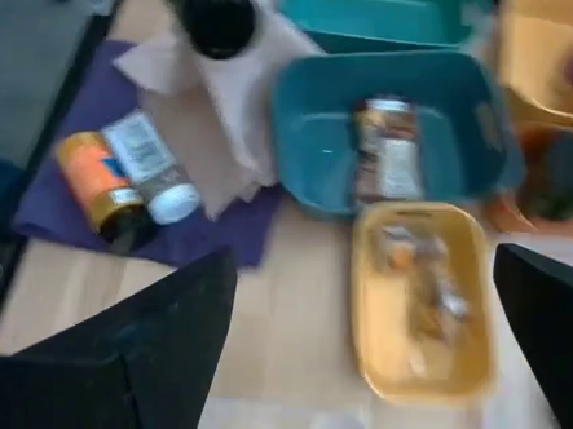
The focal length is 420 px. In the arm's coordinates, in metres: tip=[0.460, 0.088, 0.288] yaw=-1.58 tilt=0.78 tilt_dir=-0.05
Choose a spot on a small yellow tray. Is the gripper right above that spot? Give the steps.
Small yellow tray: pixel (419, 301)
Going straight down, the gripper lands at: (318, 352)
Gap right in the image ≈ 0.091 m
Gap up in the image ≈ 0.043 m
Image right, in the arm's axes = (cos(yaw), sin(yaw)) = (cos(-1.58), sin(-1.58)) = (-0.009, -1.000)
Image up, in the arm's axes = (-sin(yaw), cos(yaw)) = (1.000, -0.009)
Move = gap right · image right + gap up · image up = 0.091 · (-0.009, -1.000) + 0.043 · (1.000, -0.009) = (0.042, -0.091) m
New position = tip + move = (0.460, 0.088) + (0.042, -0.091) = (0.502, -0.003) m
Distance to move = √(0.042² + (-0.091)²) = 0.100 m
Lined up (within 0.02 m)? 0.100 ≥ 0.02, so no
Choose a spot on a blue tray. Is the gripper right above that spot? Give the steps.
Blue tray: pixel (296, 132)
Going straight down, the gripper lands at: (318, 352)
Gap right in the image ≈ -0.025 m
Gap up in the image ≈ 0.214 m
Image right, in the arm's axes = (cos(yaw), sin(yaw)) = (cos(-1.58), sin(-1.58)) = (-0.009, -1.000)
Image up, in the arm's axes = (-sin(yaw), cos(yaw)) = (1.000, -0.009)
Move = gap right · image right + gap up · image up = -0.025 · (-0.009, -1.000) + 0.214 · (1.000, -0.009) = (0.214, 0.023) m
New position = tip + move = (0.460, 0.088) + (0.214, 0.023) = (0.674, 0.111) m
Distance to move = √(0.214² + 0.023²) = 0.215 m
Lined up (within 0.02 m)? 0.215 ≥ 0.02, so no
